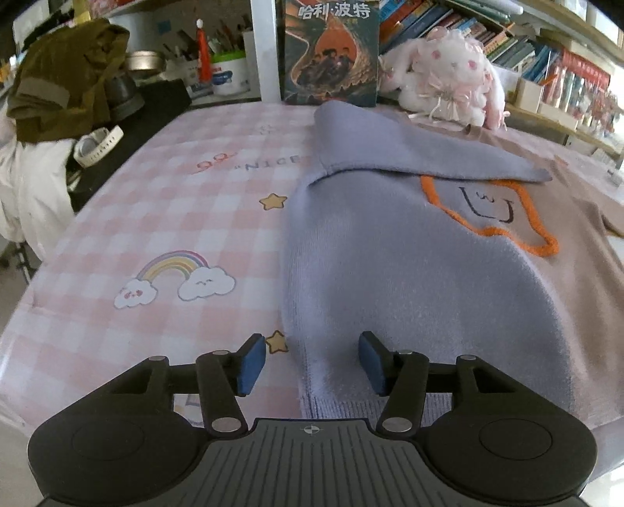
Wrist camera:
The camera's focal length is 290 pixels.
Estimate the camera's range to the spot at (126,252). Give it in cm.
About 22.8 cm.
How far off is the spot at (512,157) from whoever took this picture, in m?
About 0.293 m.
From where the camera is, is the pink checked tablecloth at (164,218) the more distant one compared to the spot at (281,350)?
Yes.
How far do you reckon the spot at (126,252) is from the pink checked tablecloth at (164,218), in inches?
About 2.0 in.
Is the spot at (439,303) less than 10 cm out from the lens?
No.
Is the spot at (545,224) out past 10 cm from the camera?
Yes.
